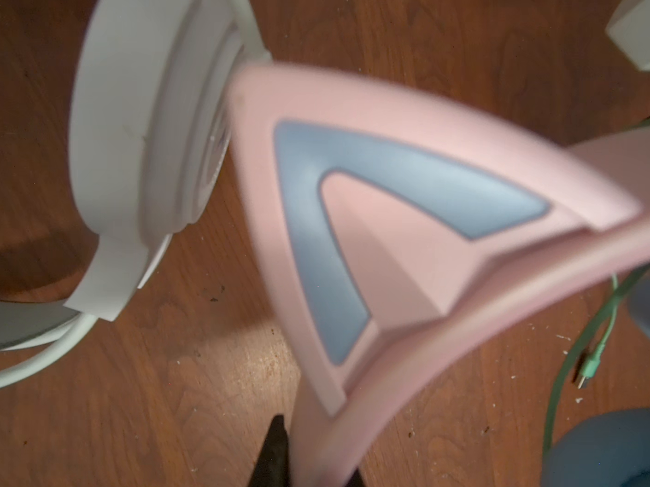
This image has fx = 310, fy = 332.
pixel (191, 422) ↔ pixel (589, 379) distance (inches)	14
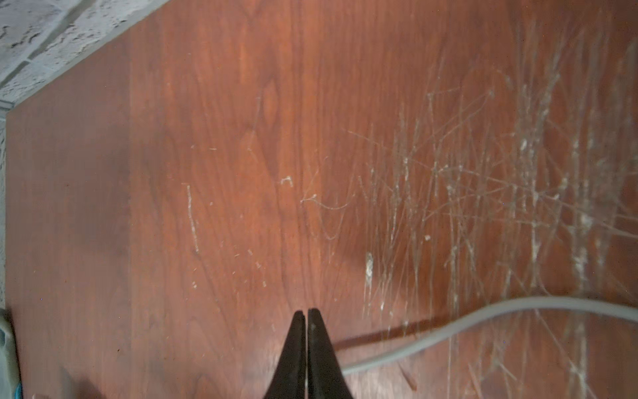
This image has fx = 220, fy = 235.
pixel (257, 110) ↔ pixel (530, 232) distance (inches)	6
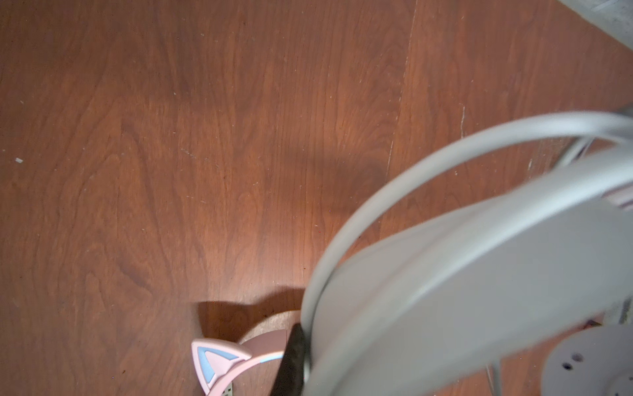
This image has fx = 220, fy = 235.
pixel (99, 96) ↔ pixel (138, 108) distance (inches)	1
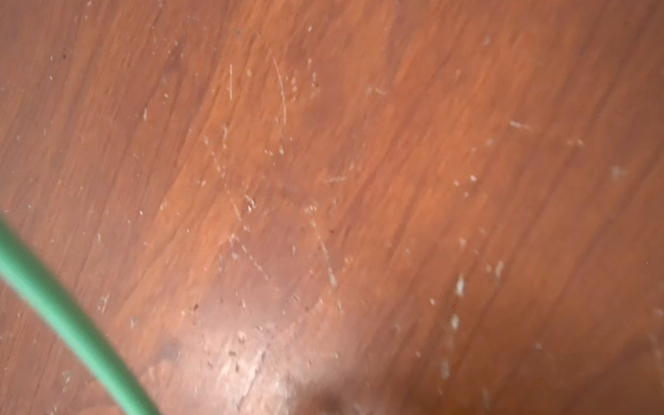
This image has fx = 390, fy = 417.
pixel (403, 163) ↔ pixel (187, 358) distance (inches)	3
